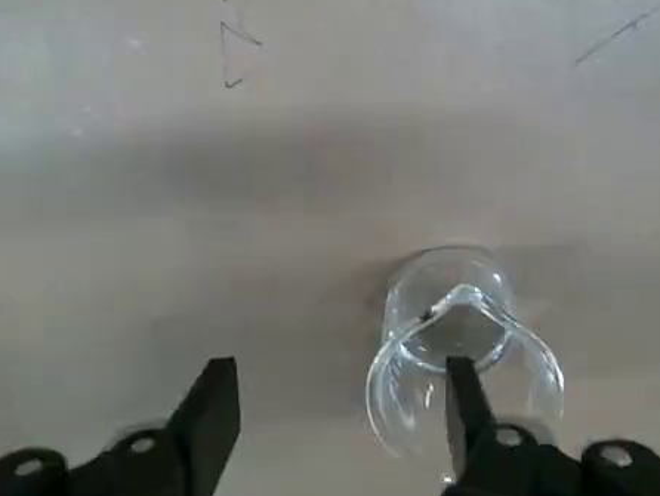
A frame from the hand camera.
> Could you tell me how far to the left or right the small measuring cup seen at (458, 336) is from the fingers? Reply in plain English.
3.7 centimeters to the right or so.
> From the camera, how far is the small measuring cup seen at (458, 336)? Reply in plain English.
Maybe 20.1 centimeters.
